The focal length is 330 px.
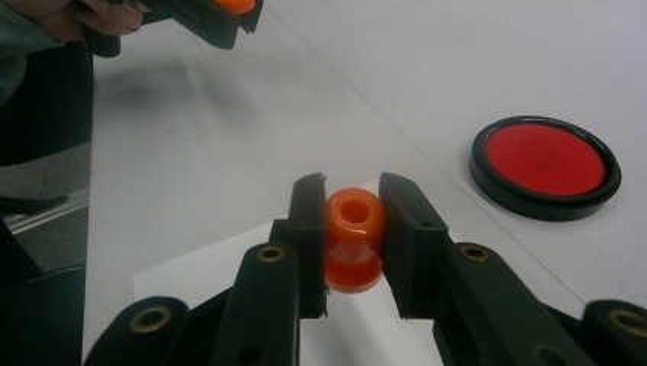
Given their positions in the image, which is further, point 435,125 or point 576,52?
point 576,52

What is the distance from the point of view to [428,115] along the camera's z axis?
0.749ft

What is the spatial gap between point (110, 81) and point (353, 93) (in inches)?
9.12

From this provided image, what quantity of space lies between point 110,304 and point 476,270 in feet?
0.56

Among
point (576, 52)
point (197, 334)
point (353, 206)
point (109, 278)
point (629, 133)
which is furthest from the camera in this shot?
point (576, 52)

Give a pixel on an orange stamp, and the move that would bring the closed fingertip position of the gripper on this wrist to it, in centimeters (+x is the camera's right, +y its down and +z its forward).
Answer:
(353, 237), offset (-0.1, 0.6, -2.3)

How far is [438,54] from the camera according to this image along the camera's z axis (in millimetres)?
280

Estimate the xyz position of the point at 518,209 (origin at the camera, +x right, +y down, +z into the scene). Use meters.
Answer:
(0.098, 0.013, 0.164)

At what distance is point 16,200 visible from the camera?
1131mm

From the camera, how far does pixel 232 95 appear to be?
274mm

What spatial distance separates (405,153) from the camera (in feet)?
0.68

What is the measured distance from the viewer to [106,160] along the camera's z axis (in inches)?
9.24

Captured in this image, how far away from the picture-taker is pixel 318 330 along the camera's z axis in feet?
0.46

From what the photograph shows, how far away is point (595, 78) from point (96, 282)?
34.1 centimetres

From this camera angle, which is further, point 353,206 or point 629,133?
point 629,133

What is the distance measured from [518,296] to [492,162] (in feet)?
0.45

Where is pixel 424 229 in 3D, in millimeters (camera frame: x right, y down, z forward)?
(23, 10, 74)

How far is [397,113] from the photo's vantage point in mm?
233
